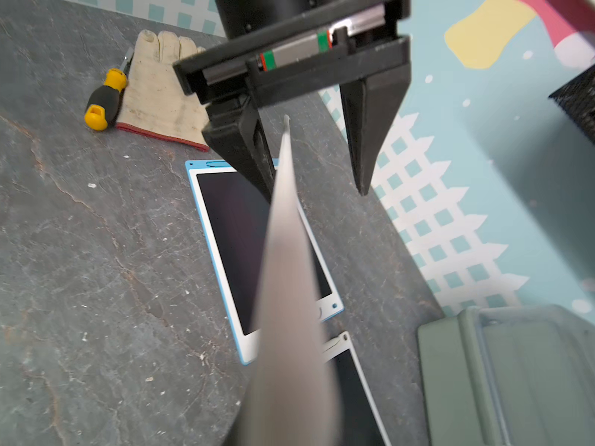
Depth reading at the drawing tablet @ (235, 247) in centimeters?
36.5 centimetres
camera to the spot at pixel (483, 112) distance pls
[centimeters]
49.6 centimetres
How far from the camera would you say the spot at pixel (73, 318) is in centimeters?
23.9 centimetres
What depth would a depth sensor at the camera report for the spot at pixel (214, 138) in centimeters?
12.2 centimetres
Based on this photo, what's the distance between the drawing tablet @ (235, 247) and the spot at pixel (196, 271) in centimeters?
6.4 centimetres
camera to the spot at pixel (196, 271) distance pls
[centimeters]
32.4 centimetres
How long would a straight line from the spot at pixel (483, 112) to the spot at pixel (498, 262) be in centimeters?
27.3 centimetres
Work out how far the spot at pixel (498, 262) is from the camera's viewpoint. [centimeters]
52.3 centimetres
